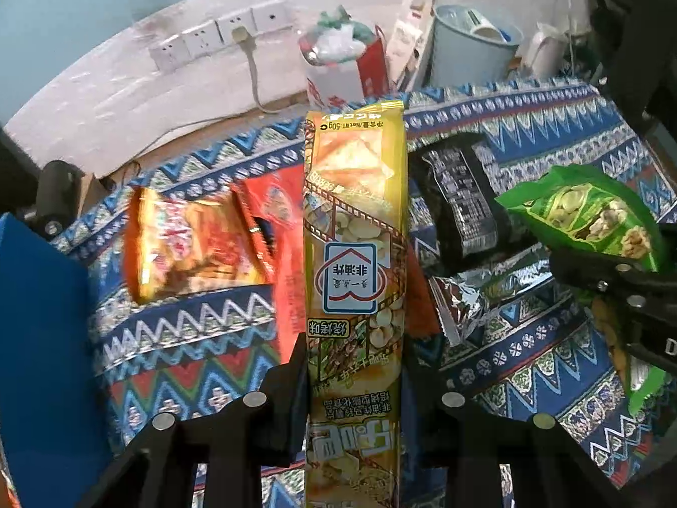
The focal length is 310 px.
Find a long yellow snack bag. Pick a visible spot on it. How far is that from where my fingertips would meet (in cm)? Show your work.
Where the fingertips would meet: pixel (350, 341), depth ~ 13.1 cm
Long yellow snack bag: pixel (357, 168), depth ~ 10.9 cm
Ahead = object depth - fingertip depth = 10.9 - 13.1 = -2.2 cm
Right of the fingertips ~ 0.2 cm
Down from the fingertips ~ -6.9 cm
Total distance = sqrt(ahead**2 + right**2 + down**2) = sqrt((-2.2)**2 + 0.2**2 + (-6.9)**2) = 7.2 cm
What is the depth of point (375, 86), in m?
0.602
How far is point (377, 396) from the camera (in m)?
0.096
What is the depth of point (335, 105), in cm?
63.4
